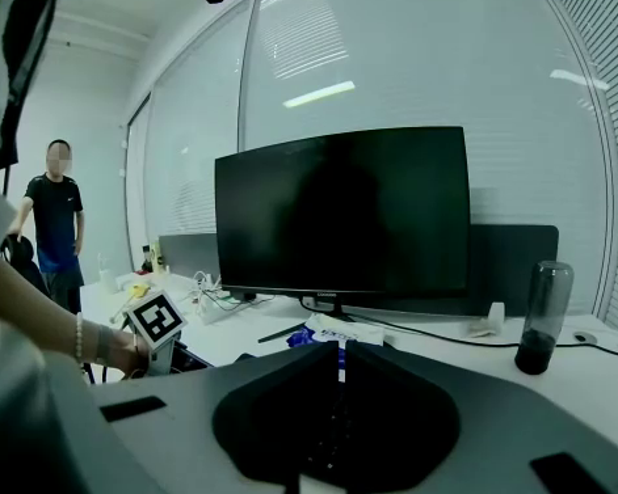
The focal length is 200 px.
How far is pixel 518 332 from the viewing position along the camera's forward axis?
28.3cm

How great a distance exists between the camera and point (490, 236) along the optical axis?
35.0 cm

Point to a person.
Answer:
(55, 233)

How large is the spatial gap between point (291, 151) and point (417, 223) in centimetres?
32.4

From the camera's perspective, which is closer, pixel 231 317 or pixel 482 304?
pixel 482 304

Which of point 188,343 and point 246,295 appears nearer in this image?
point 188,343

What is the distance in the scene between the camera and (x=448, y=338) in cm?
34.9

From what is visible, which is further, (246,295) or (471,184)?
(246,295)

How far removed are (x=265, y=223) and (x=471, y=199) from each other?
21.18 inches

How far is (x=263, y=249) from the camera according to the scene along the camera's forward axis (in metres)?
0.492

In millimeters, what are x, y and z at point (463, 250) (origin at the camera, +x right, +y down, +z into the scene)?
(311, 8, 328)

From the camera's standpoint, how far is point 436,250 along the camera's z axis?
0.349 metres

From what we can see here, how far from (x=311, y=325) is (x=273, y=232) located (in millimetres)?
235

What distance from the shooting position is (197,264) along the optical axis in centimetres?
100.8

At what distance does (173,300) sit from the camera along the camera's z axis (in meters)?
0.773

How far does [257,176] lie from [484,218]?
0.600m

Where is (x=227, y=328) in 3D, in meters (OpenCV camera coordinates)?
(-0.237, 0.229, 0.540)

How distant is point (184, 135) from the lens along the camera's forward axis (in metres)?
1.083
